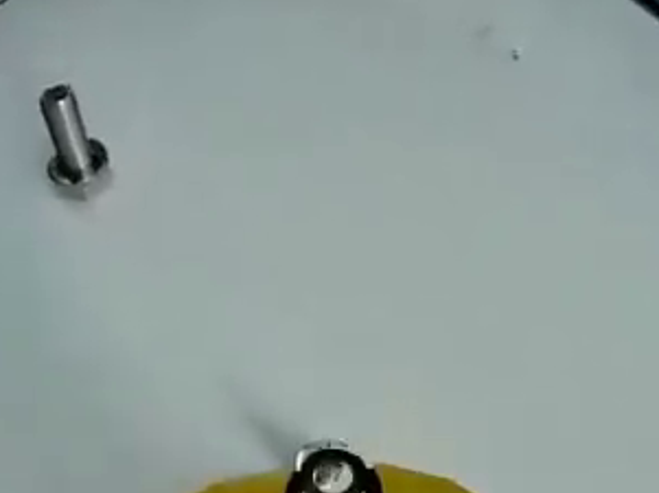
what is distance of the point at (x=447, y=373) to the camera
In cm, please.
21.4 cm

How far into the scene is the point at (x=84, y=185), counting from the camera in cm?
22.1 cm

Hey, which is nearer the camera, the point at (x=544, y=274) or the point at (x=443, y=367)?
the point at (x=443, y=367)

